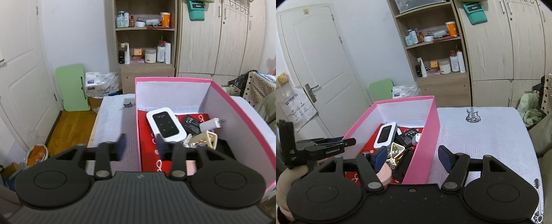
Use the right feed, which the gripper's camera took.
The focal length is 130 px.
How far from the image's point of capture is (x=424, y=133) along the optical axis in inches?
9.53

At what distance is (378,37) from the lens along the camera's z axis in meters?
1.189

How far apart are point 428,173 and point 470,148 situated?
4.94 inches

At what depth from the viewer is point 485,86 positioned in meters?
0.894

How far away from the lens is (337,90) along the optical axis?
1228 millimetres

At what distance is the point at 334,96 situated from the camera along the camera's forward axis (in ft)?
3.936

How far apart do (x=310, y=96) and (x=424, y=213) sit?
1.319m

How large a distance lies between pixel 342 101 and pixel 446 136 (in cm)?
131.8

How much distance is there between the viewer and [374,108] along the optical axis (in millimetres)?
409

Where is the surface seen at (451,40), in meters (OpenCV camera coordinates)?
(0.358, -0.737, 0.996)

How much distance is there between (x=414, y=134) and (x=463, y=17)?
85.9cm

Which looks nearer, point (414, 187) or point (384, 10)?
point (414, 187)

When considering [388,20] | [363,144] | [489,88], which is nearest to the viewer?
[363,144]

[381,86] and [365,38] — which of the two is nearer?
[365,38]

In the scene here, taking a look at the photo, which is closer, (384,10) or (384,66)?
(384,10)

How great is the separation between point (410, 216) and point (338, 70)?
5.182ft

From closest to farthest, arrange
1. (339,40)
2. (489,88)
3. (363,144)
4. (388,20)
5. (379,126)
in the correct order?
(363,144) → (379,126) → (489,88) → (388,20) → (339,40)

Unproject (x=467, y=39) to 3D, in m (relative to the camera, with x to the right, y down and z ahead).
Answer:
(0.387, -0.564, 0.722)

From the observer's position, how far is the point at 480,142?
0.301 metres

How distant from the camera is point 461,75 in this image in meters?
0.940

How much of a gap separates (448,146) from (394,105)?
20.1 cm

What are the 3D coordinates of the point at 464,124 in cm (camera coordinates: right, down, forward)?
(15.8, 1.2, 37.3)

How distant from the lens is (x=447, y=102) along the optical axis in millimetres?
1124
